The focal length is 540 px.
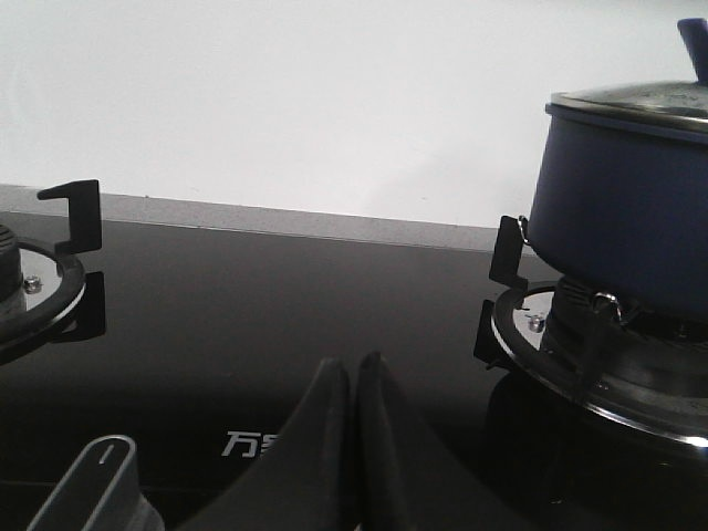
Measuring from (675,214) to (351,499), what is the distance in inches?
8.82

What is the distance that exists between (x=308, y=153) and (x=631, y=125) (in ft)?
1.157

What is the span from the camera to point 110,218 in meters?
0.495

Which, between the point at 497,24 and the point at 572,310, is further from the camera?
the point at 497,24

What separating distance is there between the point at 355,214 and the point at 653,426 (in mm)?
361

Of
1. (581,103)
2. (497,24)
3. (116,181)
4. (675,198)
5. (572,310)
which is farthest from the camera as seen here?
(116,181)

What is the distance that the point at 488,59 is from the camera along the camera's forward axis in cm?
53.0

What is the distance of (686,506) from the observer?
0.752 feet

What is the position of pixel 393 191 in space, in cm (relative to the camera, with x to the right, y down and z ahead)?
(4.1, -5.4, 57.2)

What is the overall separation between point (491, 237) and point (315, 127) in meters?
0.209

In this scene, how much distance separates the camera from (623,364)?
0.285 metres

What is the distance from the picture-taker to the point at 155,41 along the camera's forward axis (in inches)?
20.08

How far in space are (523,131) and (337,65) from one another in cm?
19.8

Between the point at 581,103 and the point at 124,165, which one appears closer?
the point at 581,103

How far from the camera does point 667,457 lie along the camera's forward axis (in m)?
0.257

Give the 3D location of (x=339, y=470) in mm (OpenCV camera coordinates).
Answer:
(-2, 29, 69)

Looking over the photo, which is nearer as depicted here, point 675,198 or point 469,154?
point 675,198

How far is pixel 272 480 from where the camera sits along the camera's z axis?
2.46 inches

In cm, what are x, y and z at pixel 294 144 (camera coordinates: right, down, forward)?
(-6.0, -10.0, 55.0)

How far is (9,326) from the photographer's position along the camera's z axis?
0.295 meters

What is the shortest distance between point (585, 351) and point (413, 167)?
31.5 centimetres

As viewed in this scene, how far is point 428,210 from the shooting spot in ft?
1.907

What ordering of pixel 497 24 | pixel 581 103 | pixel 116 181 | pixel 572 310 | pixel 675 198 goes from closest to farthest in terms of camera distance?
pixel 675 198
pixel 581 103
pixel 572 310
pixel 497 24
pixel 116 181
